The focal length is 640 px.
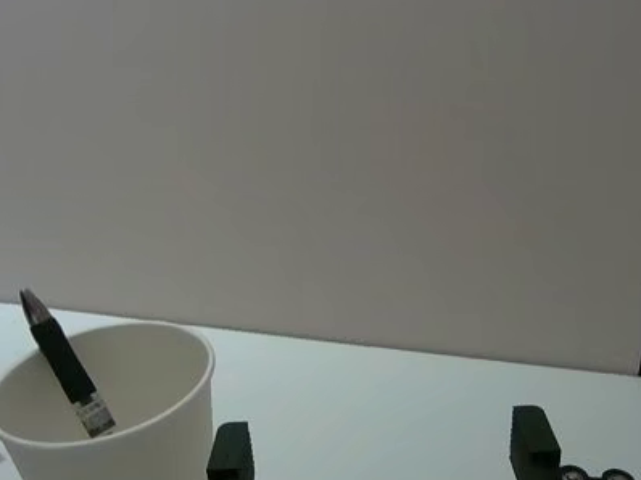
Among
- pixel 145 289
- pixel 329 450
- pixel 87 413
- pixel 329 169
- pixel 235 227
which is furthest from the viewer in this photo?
pixel 145 289

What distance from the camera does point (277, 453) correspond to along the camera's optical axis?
0.38m

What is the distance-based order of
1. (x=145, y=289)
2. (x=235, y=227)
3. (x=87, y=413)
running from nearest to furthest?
(x=87, y=413) → (x=235, y=227) → (x=145, y=289)

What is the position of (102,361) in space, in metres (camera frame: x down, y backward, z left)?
(0.057, -0.304, 0.102)

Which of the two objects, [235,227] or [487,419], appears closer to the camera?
[487,419]

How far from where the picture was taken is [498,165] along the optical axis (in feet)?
1.31

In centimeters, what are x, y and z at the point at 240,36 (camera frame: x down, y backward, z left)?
(-13.2, -41.7, 5.1)

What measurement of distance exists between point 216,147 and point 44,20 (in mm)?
148

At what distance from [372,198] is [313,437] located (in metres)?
0.16

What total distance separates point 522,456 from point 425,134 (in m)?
0.28

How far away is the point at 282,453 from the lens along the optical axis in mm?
380

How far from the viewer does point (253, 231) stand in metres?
0.48

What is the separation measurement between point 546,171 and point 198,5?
0.25m

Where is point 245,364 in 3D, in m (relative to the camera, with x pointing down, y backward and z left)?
(0.091, -0.467, 0.054)

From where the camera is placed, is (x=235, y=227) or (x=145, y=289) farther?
(x=145, y=289)

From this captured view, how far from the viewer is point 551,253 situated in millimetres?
412

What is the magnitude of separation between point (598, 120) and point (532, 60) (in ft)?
0.18

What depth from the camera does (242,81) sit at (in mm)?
430

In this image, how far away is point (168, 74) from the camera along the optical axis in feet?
1.46

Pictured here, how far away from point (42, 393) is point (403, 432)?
0.679 ft

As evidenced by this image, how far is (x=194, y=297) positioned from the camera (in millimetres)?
519

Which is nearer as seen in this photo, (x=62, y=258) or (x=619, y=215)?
(x=619, y=215)

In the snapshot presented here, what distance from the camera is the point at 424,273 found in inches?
17.64
